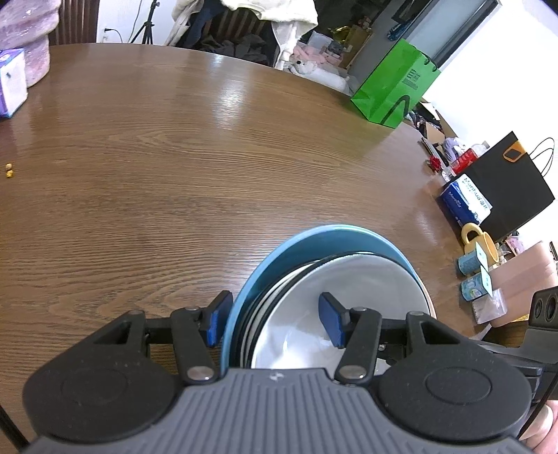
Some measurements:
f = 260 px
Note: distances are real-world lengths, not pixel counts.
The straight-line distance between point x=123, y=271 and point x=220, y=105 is 33 cm.
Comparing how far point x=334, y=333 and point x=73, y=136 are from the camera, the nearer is point x=334, y=333.
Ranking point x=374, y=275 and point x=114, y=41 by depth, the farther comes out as point x=114, y=41.
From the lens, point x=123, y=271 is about 23 cm away.
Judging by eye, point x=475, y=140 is 214 cm from the camera.
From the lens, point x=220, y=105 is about 42 cm away.
